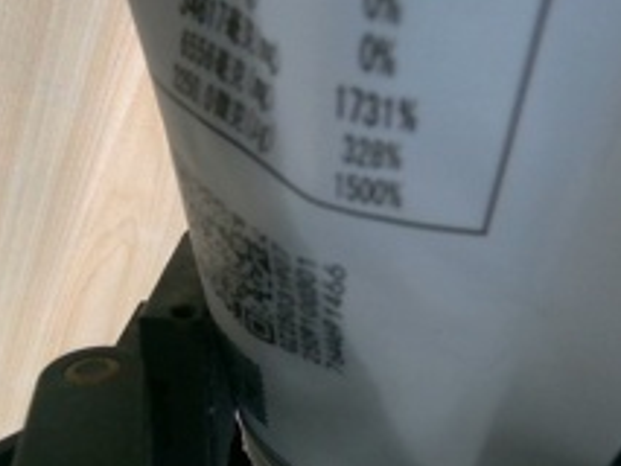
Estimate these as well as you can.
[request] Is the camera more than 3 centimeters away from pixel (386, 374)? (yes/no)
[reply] yes
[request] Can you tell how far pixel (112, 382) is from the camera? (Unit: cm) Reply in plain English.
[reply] Pixel (112, 382) lies at roughly 6.9 centimeters from the camera.
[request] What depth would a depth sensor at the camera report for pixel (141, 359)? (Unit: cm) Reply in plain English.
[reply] From the look of it, pixel (141, 359) is 7.5 centimeters from the camera.
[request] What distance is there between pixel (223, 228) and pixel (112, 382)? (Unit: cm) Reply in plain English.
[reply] A straight line from pixel (223, 228) to pixel (112, 382) would be 2.1 centimeters long.
